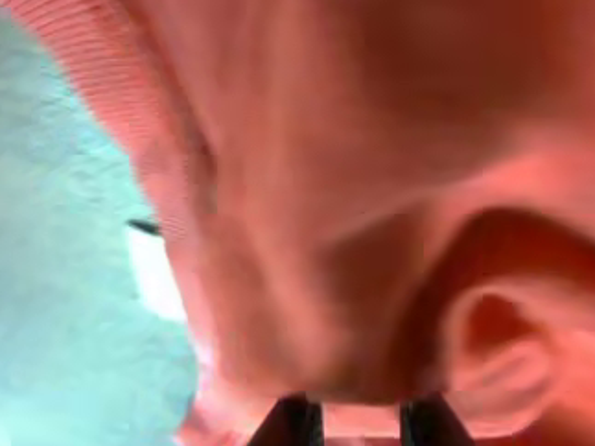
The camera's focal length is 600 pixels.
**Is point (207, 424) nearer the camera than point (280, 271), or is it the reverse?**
Point (280, 271).

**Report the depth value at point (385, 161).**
0.094 m.

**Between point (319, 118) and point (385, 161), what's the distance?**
0.012 m.

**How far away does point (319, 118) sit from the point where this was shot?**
0.094 m.

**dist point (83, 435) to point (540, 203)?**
0.252 m.

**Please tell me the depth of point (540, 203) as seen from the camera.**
0.094 m.

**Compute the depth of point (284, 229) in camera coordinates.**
0.110 m.

